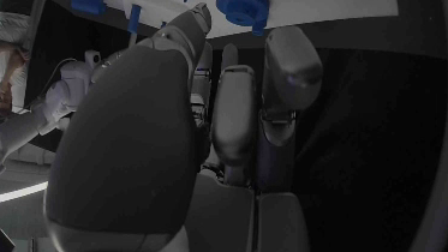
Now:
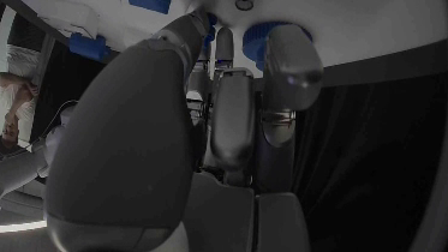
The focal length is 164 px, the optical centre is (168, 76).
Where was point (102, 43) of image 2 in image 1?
[100, 0]
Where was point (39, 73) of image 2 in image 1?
[29, 37]
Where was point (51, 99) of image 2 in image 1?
[42, 61]
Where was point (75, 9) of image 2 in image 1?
out of view
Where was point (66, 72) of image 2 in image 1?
[57, 34]
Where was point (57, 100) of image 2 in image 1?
[48, 62]
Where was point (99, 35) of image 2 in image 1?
out of view
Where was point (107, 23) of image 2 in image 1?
out of view
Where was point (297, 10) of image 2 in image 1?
out of view
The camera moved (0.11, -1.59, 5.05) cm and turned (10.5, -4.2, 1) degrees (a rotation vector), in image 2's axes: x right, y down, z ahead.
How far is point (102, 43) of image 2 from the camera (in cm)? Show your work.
In image 1: (100, 0)
Lens distortion: too large to triangulate
Depth by eye ≈ 25.5 cm
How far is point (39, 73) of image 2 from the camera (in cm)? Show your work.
In image 1: (29, 37)
Lens distortion: too large to triangulate
Depth by eye ≈ 104.7 cm
